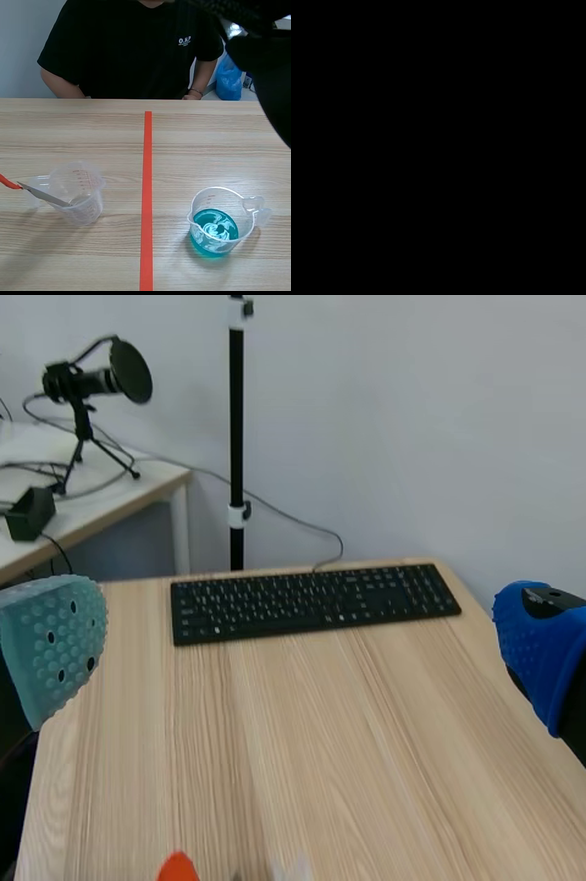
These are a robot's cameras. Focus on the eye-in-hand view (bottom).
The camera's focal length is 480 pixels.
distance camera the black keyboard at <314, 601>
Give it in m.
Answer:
It's roughly 0.683 meters from the lens.
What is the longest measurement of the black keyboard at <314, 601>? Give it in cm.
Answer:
Somewhere around 40.7 centimeters.
